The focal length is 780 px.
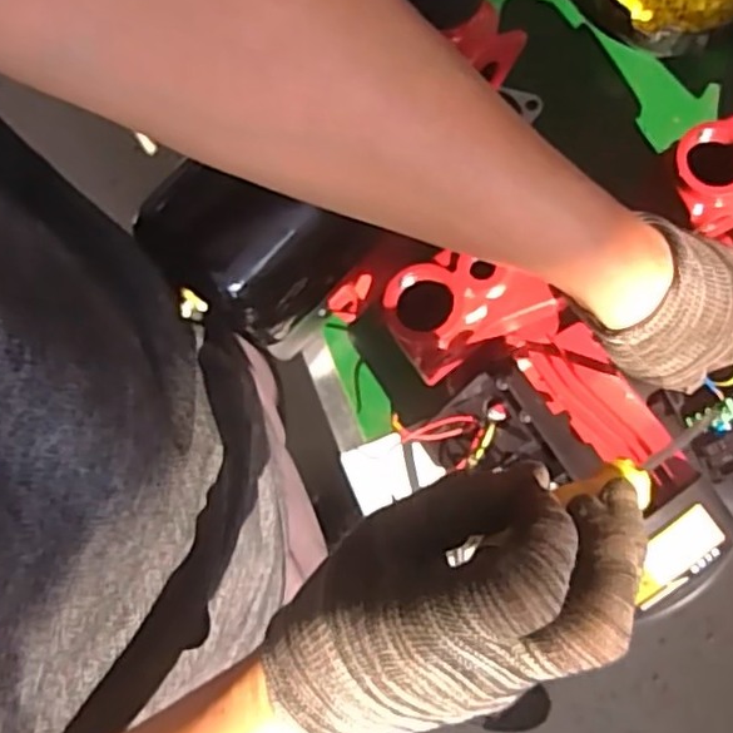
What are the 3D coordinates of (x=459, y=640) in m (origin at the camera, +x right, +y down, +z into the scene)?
(0.031, 0.088, 0.245)

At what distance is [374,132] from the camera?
0.924 feet

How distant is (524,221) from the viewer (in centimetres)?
31.0

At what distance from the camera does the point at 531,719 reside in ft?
3.888

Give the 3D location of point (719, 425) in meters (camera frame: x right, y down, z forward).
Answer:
(0.220, 0.037, 0.455)

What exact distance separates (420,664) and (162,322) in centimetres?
21.6

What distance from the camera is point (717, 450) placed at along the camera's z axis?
45.4 centimetres

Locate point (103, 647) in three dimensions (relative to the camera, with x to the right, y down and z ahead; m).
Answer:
(-0.106, 0.118, 0.342)

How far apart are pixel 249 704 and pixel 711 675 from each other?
108.3 cm

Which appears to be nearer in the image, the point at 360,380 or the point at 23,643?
the point at 23,643

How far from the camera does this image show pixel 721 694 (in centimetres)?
113.5

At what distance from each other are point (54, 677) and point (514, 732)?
1038 millimetres

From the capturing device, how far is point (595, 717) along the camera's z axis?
1179mm

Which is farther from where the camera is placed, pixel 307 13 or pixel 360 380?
pixel 360 380

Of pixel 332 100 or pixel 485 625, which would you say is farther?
pixel 332 100

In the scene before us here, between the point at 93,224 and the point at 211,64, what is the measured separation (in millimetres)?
173

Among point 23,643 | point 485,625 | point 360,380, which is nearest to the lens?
point 485,625

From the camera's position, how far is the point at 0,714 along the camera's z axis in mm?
293

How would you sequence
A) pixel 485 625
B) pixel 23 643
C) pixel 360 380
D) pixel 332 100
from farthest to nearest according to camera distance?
1. pixel 360 380
2. pixel 23 643
3. pixel 332 100
4. pixel 485 625

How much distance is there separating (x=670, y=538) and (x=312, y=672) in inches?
9.35

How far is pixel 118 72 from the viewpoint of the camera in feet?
0.872

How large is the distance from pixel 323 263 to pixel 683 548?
0.257 metres

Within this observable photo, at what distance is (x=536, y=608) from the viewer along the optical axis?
0.758ft
